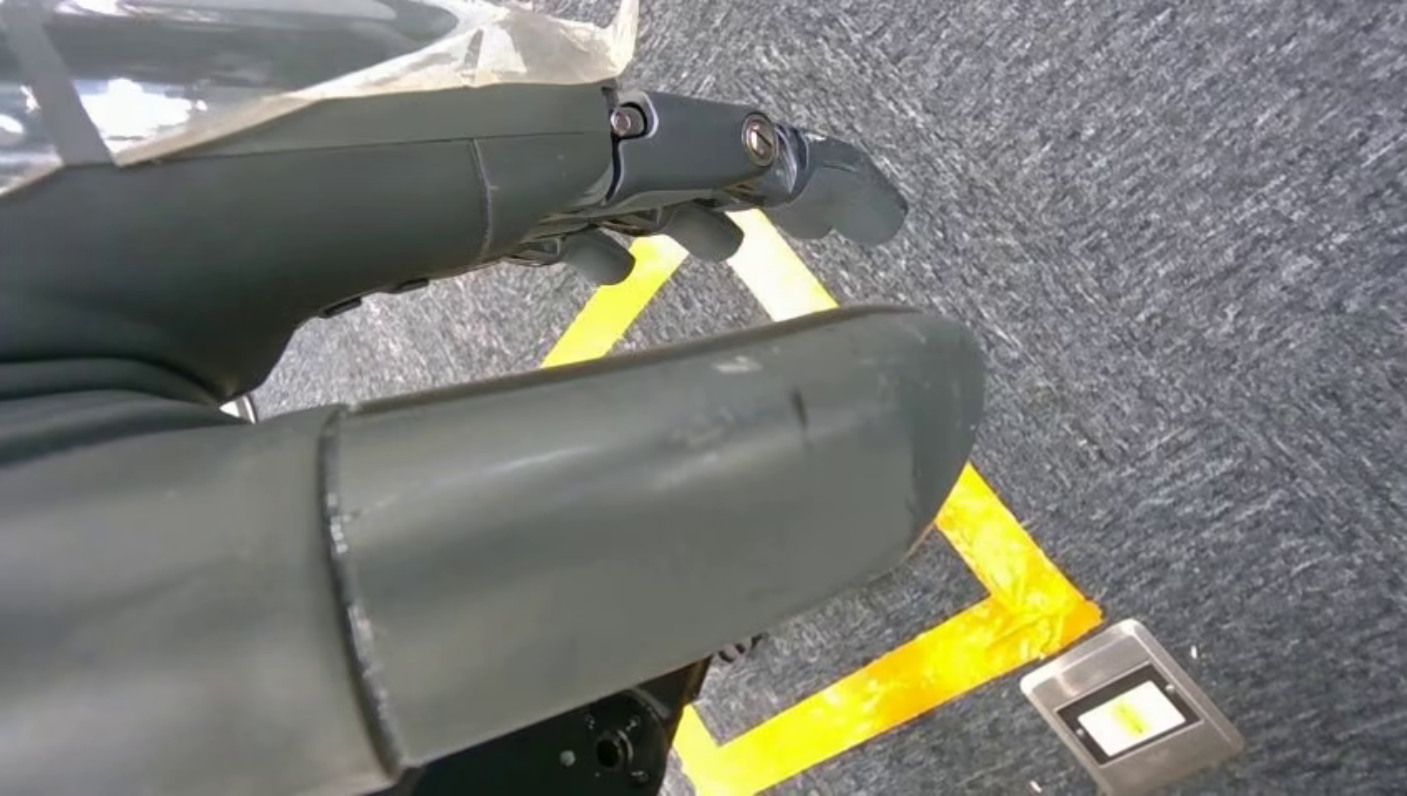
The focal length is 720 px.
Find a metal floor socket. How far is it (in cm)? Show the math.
Pixel: (1140, 725)
Edge pixels: (1077, 757), (1185, 672)
Span in pixels = √((1185 - 1077)² + (757 - 672)²) = 137 px
Actual span ≈ 11.6 cm
Distance from the camera = focal length · actual span / span in pixels = 720 · 11.6 / 137 = 61.0 cm
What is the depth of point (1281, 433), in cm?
50.5
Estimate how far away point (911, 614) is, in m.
0.675
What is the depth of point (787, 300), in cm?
70.6
